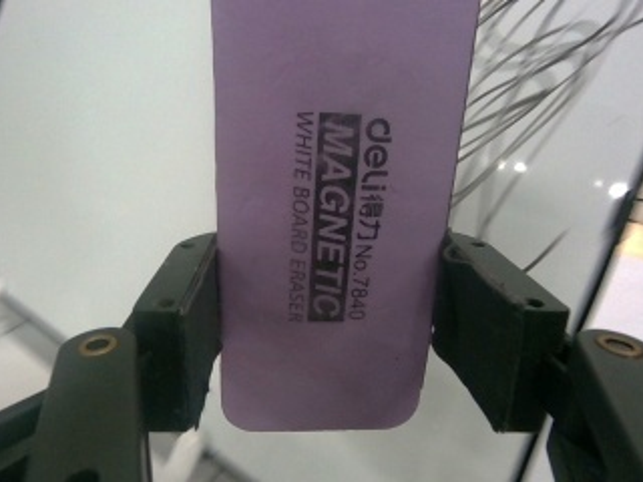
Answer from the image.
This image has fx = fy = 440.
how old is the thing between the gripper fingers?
can't tell its age from a photo
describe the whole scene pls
Two black gripper fingers are on either side of a purple deli magnetic whiteboard eraser with its printed text running sideways. Behind it is a pale, glossy-looking surface with thin dark lines at the upper right and a few bright spots of light.
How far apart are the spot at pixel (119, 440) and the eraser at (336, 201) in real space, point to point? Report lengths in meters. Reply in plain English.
The real-world distance between the spot at pixel (119, 440) and the eraser at (336, 201) is approximately 0.057 m.
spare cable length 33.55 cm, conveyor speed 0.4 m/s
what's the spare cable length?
The spare cable is 33.55 cm long.
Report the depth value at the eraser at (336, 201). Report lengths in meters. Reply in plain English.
The eraser at (336, 201) lies at roughly 0.088 m from the camera.
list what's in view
whiteboard eraser, two gripper fingers, thin dark strands, pale surface
